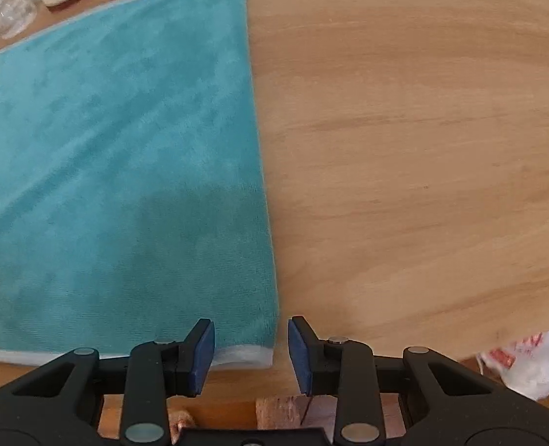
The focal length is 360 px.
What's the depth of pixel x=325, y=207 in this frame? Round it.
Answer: 19 centimetres
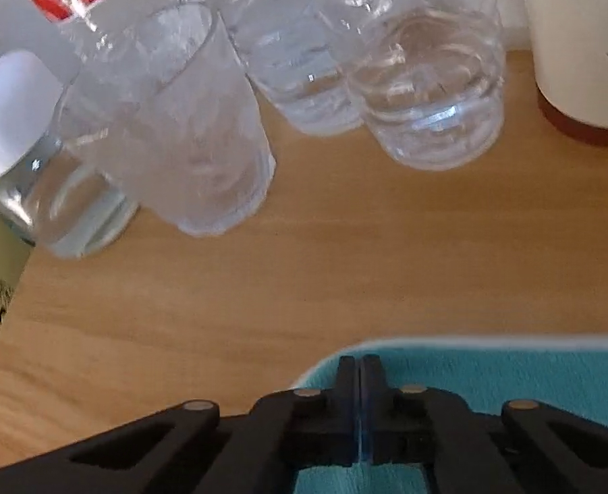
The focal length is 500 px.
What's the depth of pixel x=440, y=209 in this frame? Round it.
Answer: 23 centimetres
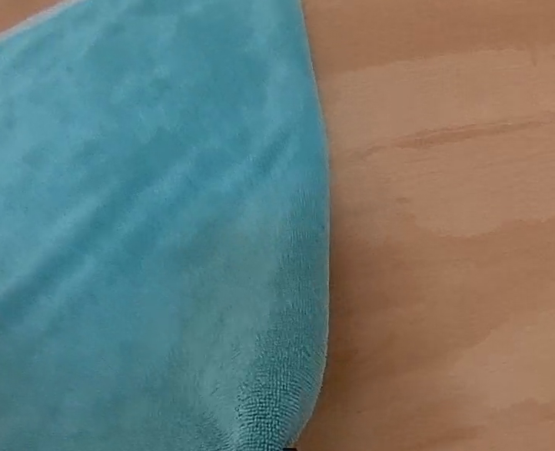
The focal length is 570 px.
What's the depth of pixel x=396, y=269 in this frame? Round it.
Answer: 22 centimetres
